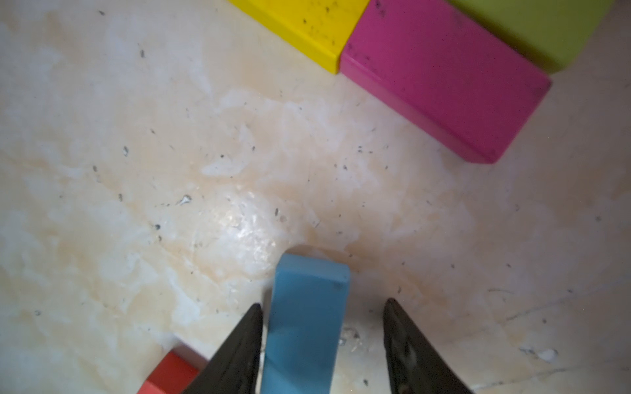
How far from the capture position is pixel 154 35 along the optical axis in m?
0.087

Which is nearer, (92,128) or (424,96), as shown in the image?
(424,96)

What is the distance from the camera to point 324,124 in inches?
3.42

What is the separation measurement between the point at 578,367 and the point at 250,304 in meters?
0.144

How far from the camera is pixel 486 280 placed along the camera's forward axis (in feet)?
0.302

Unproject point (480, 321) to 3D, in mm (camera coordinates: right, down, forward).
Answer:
(70, 51, 95)

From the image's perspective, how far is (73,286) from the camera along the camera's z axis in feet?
0.343

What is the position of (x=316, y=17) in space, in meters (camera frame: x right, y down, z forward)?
(0.000, -0.051, 0.069)

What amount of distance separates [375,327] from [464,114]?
0.086 metres

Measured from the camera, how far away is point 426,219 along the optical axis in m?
0.090

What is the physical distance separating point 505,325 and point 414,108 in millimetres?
95

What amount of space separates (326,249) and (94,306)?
115 millimetres

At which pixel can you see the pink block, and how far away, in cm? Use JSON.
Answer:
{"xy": [443, 78], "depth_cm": 6.9}

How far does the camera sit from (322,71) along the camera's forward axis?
0.276ft

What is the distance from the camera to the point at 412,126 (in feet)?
0.280

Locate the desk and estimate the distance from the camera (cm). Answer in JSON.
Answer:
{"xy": [171, 170], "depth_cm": 9.4}

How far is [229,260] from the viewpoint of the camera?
9.8cm

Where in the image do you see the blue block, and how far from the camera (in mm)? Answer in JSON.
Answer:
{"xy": [307, 320], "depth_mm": 83}

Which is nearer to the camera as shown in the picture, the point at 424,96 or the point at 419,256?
the point at 424,96
